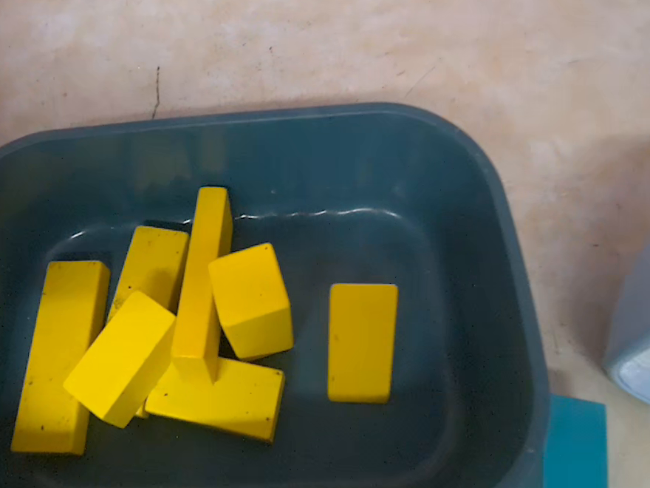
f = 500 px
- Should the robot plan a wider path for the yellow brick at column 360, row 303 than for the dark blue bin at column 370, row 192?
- No.
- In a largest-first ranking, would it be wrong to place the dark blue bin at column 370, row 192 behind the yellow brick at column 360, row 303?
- Yes.
